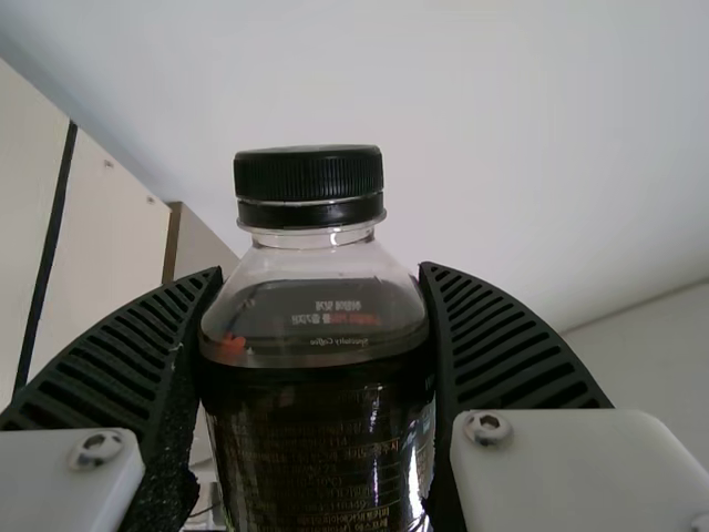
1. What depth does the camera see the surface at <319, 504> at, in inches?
3.6 in.
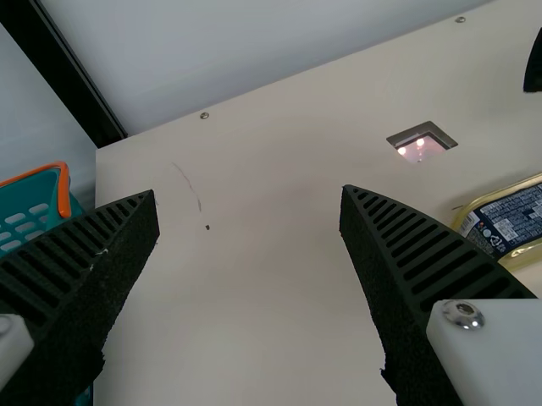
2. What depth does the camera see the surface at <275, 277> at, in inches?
12.3 in.
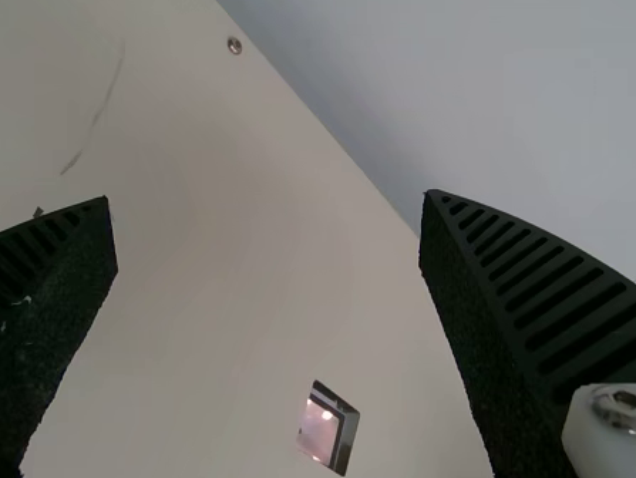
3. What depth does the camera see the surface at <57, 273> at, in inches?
4.1 in.
